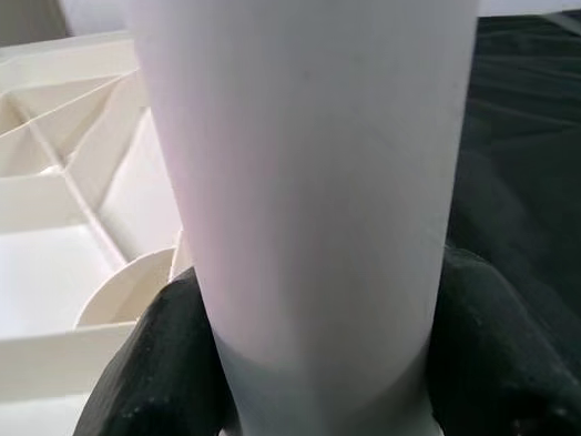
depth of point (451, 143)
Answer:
Roughly 5.4 cm.
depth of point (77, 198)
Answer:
Roughly 23.7 cm.
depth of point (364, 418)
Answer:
Roughly 6.4 cm.
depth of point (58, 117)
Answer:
Roughly 31.8 cm.
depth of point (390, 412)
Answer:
Roughly 6.6 cm.
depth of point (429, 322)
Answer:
Roughly 6.4 cm.
